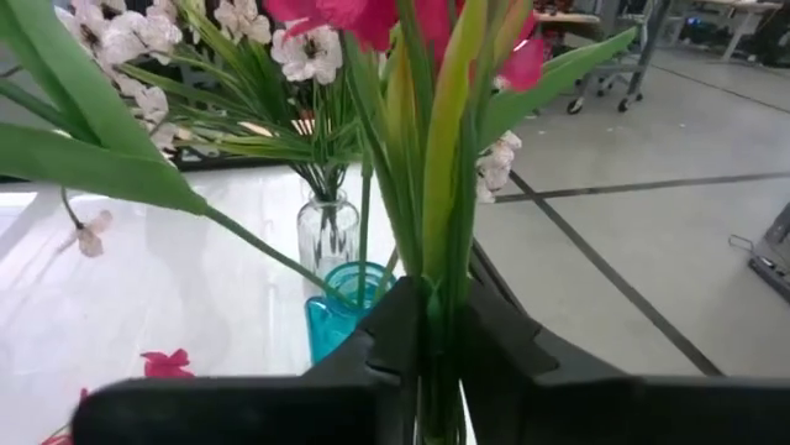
Looking through the gripper camera, what's the vertical distance between the gripper's aim line and the leaf at (42,156), in m? A rough figure will do.
About 0.03 m up.

Does the leaf at (42,156) appear on the left or right relative to the tool tip?
It's left for the leaf at (42,156).

